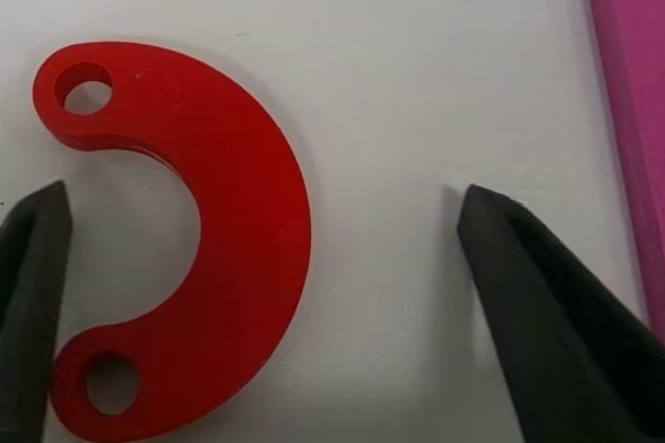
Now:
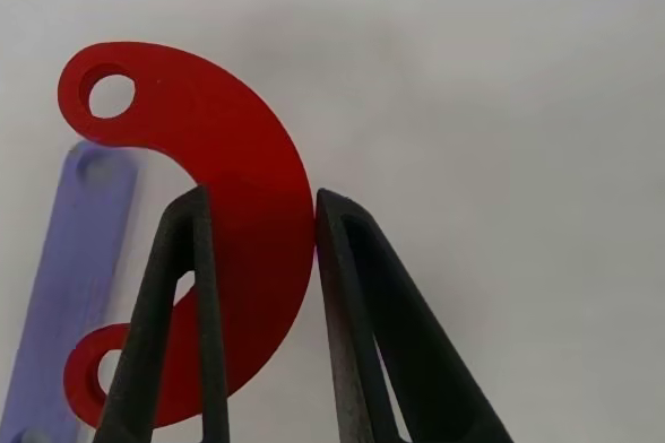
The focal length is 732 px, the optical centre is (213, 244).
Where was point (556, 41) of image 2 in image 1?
[333, 149]
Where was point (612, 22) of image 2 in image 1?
[403, 113]
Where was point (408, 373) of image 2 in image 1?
on the gripper
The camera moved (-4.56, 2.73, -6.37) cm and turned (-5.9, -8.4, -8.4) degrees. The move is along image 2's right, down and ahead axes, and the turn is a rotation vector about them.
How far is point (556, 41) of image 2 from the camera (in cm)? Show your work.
Same point in image 1: (333, 149)
Lens distortion: small
Corrected for the turn = (333, 149) rotated by (5.9, 8.4, 8.4) degrees = (469, 94)
Parallax in x = 469 - 556 = -87 px
Pixels from centre = 469 - 213 = 256 px
Depth = (focal length × move right - pixels from centre × move ahead) / parallax = (732 × (-4.56) - 256 × (-6.37)) / (-87) = (-3337.92 - (-1630.72)) / (-87) = -1707.2 / (-87) = 19.6 cm
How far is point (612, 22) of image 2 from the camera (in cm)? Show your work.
Same point in image 1: (403, 113)
Lens distortion: small
Corrected for the turn = (403, 113) rotated by (5.9, 8.4, 8.4) degrees = (553, 64)
Parallax in x = 553 - 612 = -59 px
Pixels from centre = 553 - 213 = 340 px
Depth = (focal length × move right - pixels from centre × move ahead) / parallax = (732 × (-4.56) - 340 × (-6.37)) / (-59) = (-3337.92 - (-2165.8)) / (-59) = -1172.12 / (-59) = 19.9 cm
